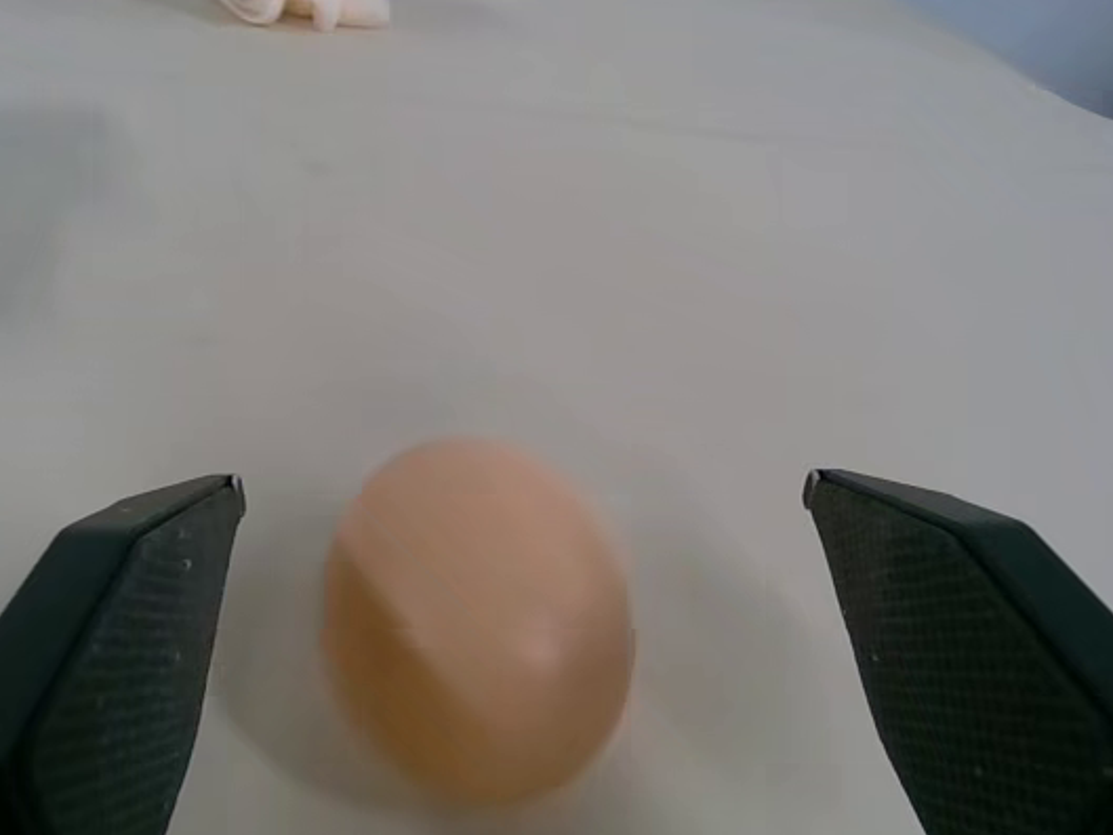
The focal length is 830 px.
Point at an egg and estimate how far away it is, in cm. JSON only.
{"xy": [478, 621], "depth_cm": 10.1}
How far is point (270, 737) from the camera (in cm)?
11.3
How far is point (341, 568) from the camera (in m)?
0.11
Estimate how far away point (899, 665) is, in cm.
8.2
